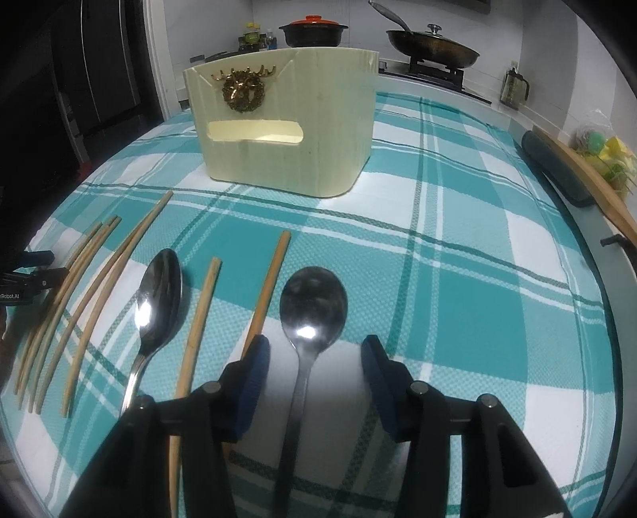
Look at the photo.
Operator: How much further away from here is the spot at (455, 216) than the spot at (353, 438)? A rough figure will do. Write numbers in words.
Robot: nine centimetres
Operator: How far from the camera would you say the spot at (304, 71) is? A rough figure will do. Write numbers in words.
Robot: twelve centimetres
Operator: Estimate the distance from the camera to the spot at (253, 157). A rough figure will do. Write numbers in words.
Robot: nineteen centimetres
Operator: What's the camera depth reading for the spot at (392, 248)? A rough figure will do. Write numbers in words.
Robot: sixteen centimetres
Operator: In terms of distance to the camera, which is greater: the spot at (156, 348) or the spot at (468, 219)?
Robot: the spot at (468, 219)
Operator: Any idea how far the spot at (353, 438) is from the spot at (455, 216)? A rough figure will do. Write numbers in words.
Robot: nineteen centimetres
